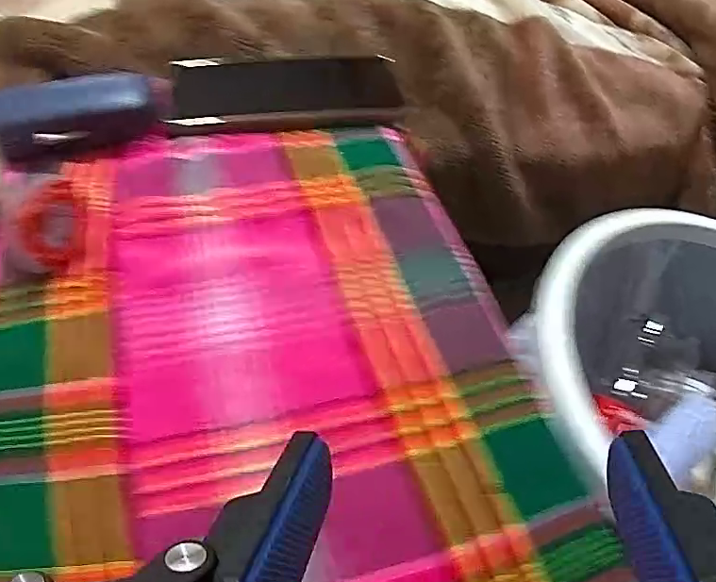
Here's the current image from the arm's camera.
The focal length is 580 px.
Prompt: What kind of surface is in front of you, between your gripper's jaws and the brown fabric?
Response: A table with a plaid cloth

Prompt: Quick one: depth of the plaid cloth at column 255, row 310 (mm)? Just the number.
Response: 243

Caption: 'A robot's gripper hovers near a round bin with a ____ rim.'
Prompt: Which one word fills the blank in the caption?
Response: White

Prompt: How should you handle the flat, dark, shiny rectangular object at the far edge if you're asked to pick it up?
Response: Grip it gently by its edges

Prompt: Estimate the distance between the camera and point column 308, row 486. Report lengths in mm. Just the number.
Response: 106

